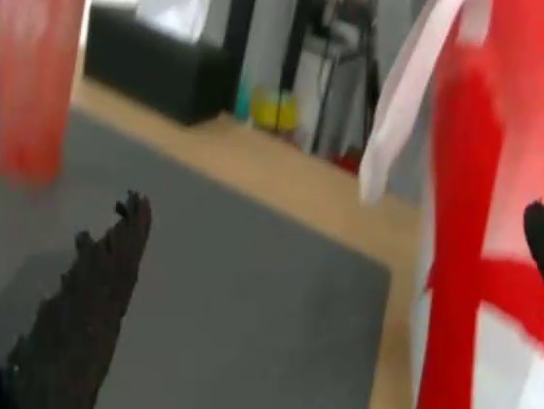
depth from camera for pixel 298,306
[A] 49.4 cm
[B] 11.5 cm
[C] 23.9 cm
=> [A]
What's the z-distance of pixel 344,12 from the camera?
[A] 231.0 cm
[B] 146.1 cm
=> [A]
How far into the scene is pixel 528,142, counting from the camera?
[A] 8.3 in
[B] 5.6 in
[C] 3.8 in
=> [A]
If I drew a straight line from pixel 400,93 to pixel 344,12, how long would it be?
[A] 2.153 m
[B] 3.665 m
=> [A]
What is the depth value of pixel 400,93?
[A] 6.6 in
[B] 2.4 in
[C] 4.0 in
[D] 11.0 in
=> [D]
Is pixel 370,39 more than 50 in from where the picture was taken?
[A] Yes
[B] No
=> [A]
